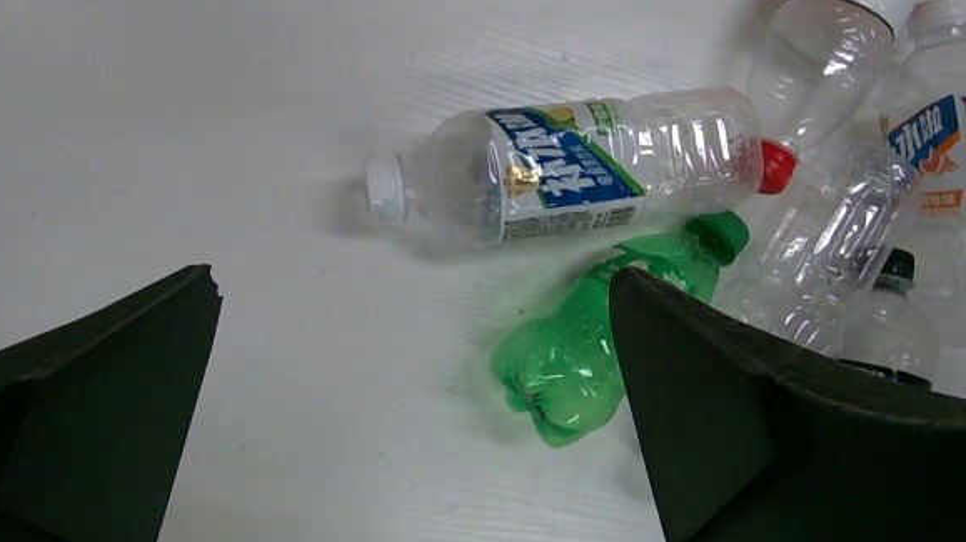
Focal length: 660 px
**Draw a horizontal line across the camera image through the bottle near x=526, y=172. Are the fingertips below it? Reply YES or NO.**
YES.

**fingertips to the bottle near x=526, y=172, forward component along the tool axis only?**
4.6 in.

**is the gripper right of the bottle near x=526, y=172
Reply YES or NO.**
NO

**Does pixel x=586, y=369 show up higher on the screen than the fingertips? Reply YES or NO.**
NO.

